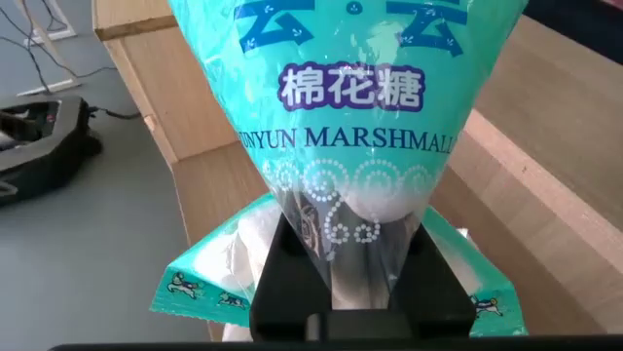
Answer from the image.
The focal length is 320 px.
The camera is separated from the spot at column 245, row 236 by 11 cm.
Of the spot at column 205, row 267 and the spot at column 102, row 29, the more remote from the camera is the spot at column 102, row 29.
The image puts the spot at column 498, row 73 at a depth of 31 cm.
